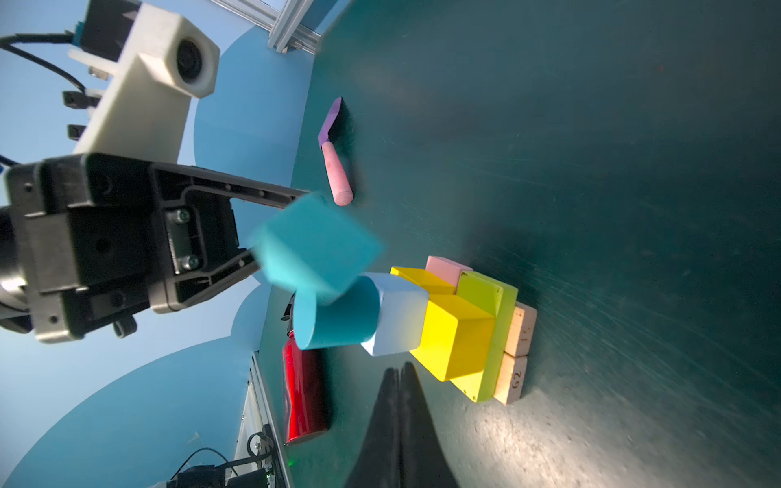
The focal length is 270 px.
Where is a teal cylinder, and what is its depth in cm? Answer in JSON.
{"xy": [343, 322], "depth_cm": 11.6}
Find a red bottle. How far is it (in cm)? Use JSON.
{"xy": [302, 364], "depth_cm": 34.4}
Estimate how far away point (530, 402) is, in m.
0.15
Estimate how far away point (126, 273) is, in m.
0.11
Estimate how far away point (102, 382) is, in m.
0.54
